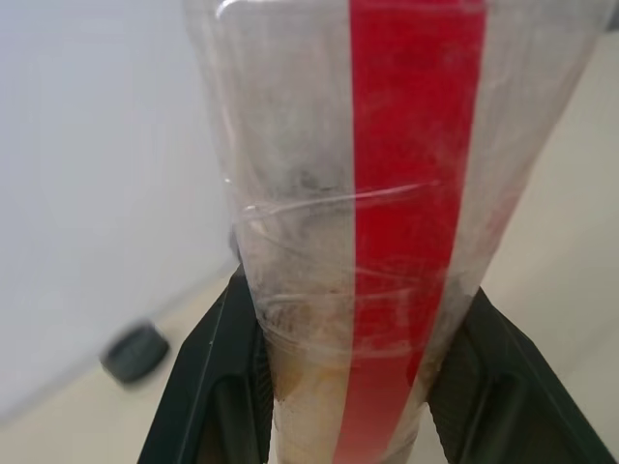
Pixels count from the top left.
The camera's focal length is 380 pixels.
> the camera and the spot at pixel 288,334 less than 90 millimeters apart? (yes/no)
yes
> Estimate, in the real 3D scene, the distance from the spot at pixel 415,263 to the spot at pixel 288,334.
25 millimeters or so.
> How far is the spot at pixel 397,341 from me, looking through this camera?
Approximately 61 millimeters.
> Would the spot at pixel 415,263 be more than 23 millimeters from the camera in this shot? (yes/no)
yes
> How far is the spot at pixel 441,399 away from the spot at pixel 205,368?
They're about 43 millimeters apart.
> Range to the spot at pixel 205,368?
I'd say 58 millimeters.
> distance camera the spot at pixel 262,429
68 millimeters, roughly.
